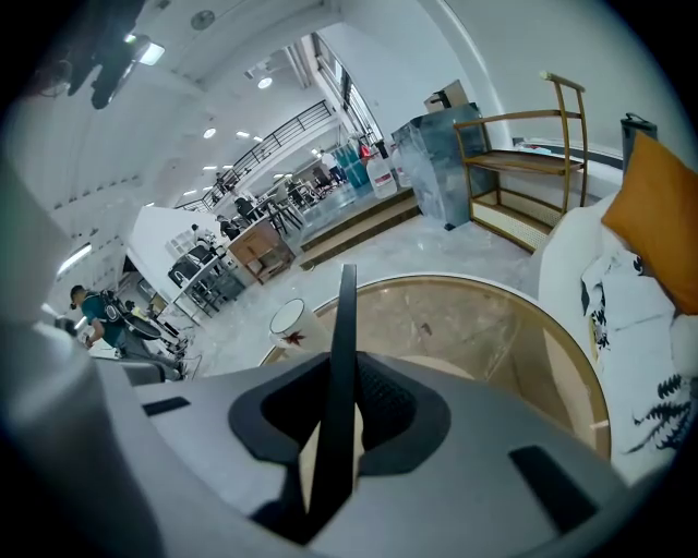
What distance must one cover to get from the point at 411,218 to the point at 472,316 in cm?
150.3

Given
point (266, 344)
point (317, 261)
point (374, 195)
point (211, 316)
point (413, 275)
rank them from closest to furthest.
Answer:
point (413, 275) → point (266, 344) → point (317, 261) → point (374, 195) → point (211, 316)

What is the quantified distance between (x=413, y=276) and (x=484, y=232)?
99.7cm

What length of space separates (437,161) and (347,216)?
1.27 meters

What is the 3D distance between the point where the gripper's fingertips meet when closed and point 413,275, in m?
0.28

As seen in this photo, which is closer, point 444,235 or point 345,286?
point 345,286

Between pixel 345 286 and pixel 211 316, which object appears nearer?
pixel 345 286

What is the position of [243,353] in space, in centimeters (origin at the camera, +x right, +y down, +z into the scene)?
(-91.5, 69.6, 122.4)

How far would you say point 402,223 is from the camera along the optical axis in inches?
61.09

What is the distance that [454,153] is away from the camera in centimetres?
79.7

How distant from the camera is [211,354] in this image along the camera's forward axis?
151.9 centimetres

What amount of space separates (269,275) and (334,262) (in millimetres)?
1365

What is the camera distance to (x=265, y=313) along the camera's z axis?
1.59 meters

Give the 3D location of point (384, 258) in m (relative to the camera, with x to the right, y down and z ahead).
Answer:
(0.283, -0.123, 1.259)

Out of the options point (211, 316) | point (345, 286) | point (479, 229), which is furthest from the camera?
point (211, 316)

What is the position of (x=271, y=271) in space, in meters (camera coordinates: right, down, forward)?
(-1.183, -0.040, 2.394)

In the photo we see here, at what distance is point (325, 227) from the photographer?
2091 mm

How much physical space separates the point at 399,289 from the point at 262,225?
7.028ft

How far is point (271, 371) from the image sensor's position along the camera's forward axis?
71mm

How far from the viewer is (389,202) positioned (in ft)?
5.83

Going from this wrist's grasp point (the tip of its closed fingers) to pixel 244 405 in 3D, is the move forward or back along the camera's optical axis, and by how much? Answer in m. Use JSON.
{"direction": "back", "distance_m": 0.054}

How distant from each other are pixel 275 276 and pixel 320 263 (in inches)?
36.21

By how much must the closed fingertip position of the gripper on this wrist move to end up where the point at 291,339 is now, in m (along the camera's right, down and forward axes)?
(-0.086, 0.054, 0.147)

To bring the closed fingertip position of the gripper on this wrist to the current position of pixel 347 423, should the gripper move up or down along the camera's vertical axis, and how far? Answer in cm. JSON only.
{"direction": "down", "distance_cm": 2.8}

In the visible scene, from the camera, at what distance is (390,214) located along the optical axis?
163.3 cm

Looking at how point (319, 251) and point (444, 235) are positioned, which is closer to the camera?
point (444, 235)

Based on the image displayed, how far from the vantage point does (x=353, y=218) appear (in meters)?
1.88
